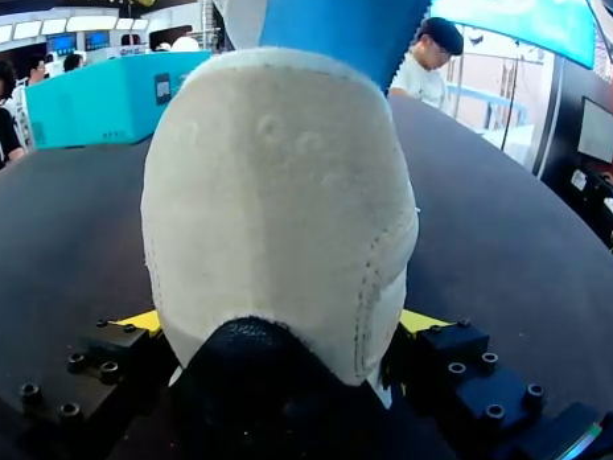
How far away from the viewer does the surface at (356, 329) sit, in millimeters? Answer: 66
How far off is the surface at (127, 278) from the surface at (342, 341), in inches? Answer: 5.9
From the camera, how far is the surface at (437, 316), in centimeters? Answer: 14.3
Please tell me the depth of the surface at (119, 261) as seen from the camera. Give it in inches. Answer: 6.3
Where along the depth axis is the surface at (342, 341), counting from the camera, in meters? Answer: 0.065
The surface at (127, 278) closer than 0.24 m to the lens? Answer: Yes
